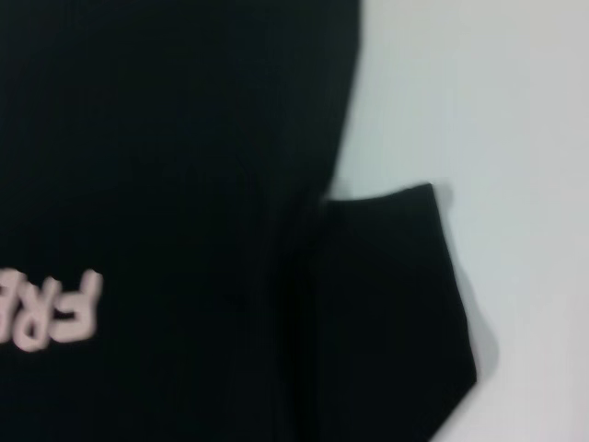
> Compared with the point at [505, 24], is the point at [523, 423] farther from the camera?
No
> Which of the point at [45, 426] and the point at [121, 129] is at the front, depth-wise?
The point at [45, 426]
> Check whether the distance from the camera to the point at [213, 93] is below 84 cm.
Yes
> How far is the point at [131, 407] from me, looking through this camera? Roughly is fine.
Roughly 34 cm
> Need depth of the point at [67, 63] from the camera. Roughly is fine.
Roughly 49 cm
